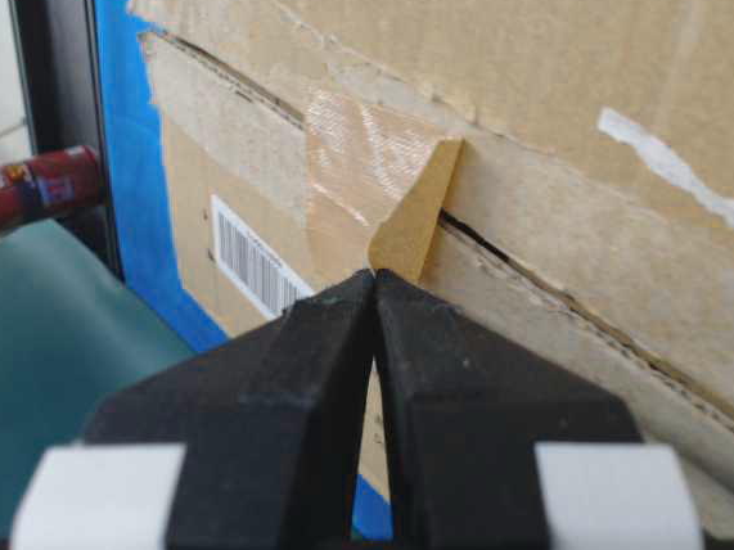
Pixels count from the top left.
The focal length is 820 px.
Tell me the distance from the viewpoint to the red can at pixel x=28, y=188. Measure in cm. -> 59.5 cm.
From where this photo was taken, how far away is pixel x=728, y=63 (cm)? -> 10.4 cm.
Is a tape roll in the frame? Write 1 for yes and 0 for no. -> 0
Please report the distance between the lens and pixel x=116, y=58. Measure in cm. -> 49.9 cm.
